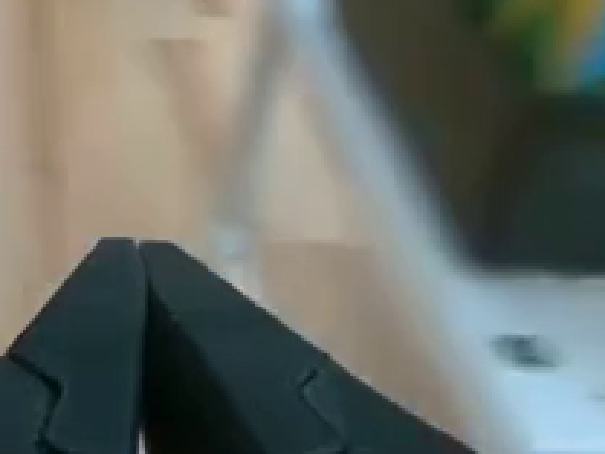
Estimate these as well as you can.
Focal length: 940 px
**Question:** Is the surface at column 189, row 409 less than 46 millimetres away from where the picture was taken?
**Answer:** No.

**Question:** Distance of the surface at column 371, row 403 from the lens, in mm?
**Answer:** About 74 millimetres.

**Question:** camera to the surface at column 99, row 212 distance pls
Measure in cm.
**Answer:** About 41.9 centimetres.

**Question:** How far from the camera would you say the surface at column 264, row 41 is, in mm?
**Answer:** About 369 millimetres.

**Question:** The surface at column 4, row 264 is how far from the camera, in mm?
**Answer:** About 379 millimetres.

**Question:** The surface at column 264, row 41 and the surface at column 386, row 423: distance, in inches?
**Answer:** About 12.2 inches.

